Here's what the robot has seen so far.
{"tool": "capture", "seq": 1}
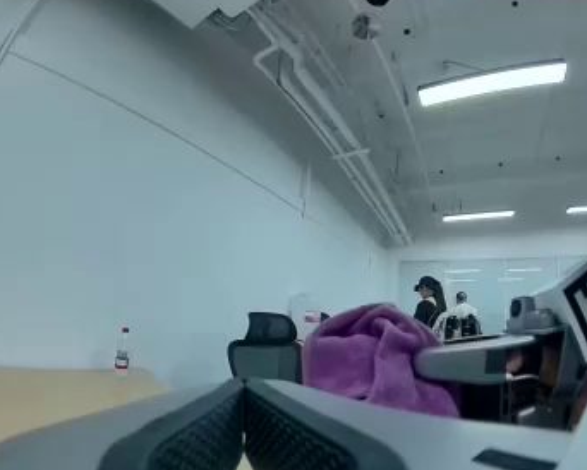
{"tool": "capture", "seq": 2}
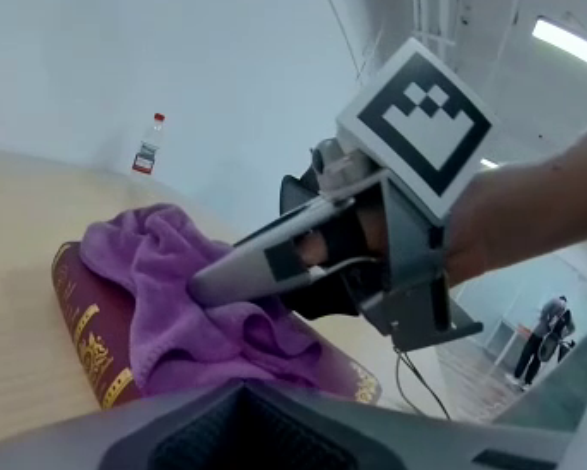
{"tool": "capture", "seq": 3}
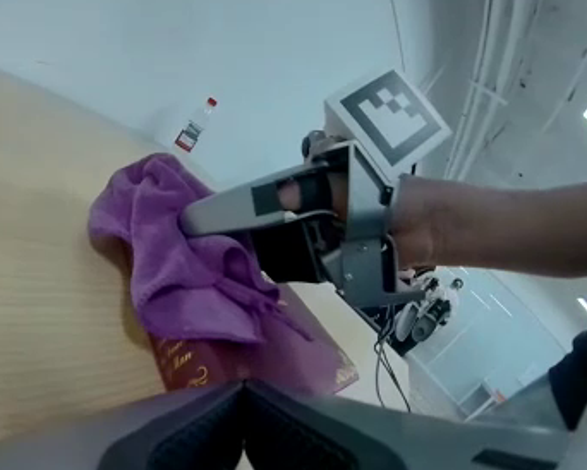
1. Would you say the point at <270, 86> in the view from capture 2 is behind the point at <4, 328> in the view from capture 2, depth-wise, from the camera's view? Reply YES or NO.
YES
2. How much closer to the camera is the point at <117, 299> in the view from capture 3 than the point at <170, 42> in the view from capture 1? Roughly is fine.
133cm
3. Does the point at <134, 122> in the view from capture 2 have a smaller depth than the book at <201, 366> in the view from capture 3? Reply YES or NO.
NO
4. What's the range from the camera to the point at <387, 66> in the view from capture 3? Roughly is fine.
16cm
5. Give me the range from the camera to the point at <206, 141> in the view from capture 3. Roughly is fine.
102cm
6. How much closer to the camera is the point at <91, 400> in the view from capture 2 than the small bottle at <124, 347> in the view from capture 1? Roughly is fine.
88cm
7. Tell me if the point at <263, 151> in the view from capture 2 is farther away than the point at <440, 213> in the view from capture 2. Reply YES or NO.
YES
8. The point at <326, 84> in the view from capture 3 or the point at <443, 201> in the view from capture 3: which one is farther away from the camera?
The point at <326, 84> in the view from capture 3
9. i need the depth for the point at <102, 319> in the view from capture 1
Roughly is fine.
100cm
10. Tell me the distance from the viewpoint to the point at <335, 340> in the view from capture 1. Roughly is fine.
23cm
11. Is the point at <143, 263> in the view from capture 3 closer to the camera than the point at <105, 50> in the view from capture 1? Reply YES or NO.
YES
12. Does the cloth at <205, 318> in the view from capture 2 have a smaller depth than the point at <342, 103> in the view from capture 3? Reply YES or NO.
YES
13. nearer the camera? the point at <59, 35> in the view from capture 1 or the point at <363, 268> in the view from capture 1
The point at <59, 35> in the view from capture 1
